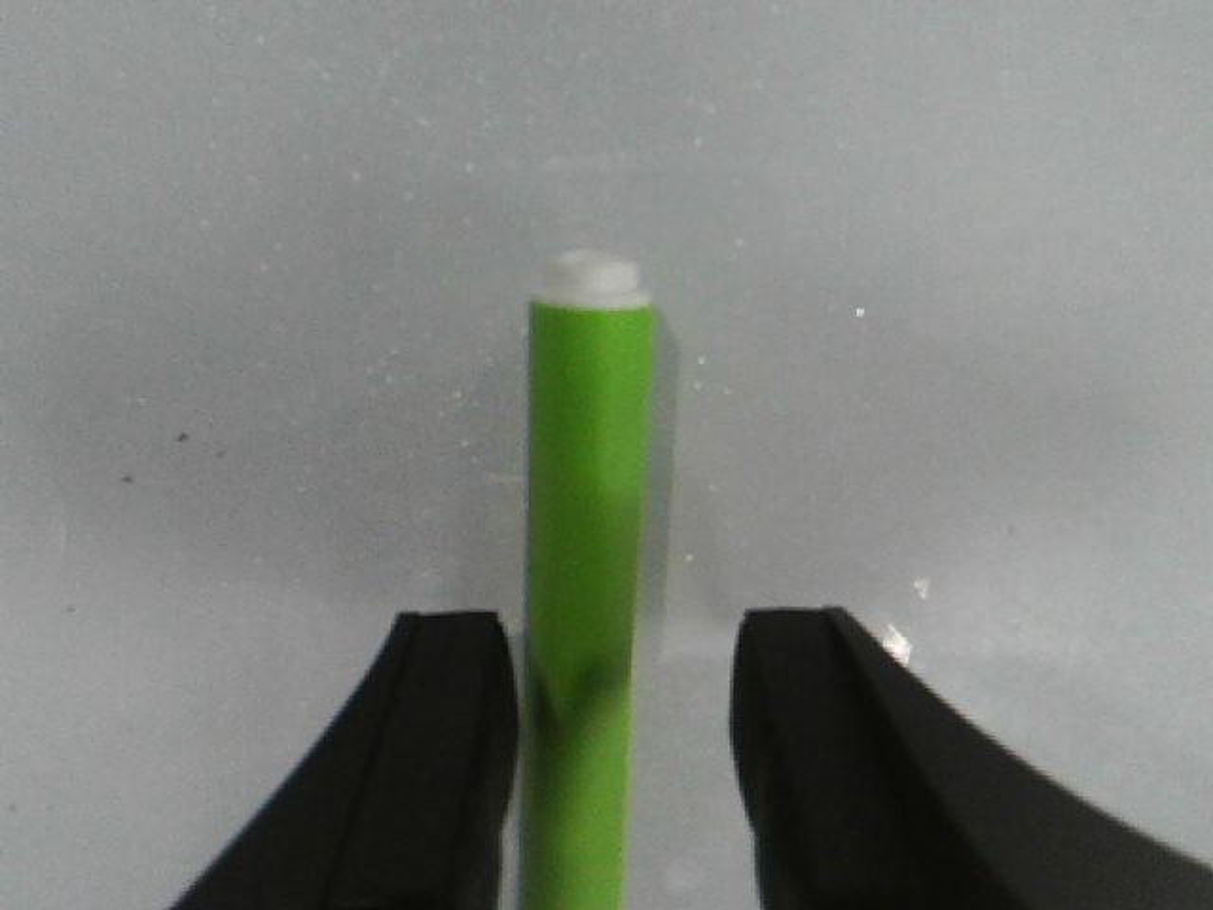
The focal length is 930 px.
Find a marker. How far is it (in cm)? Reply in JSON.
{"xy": [592, 317], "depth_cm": 11.3}
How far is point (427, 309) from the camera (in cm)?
13.1
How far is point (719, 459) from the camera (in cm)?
13.3
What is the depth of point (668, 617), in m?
0.14
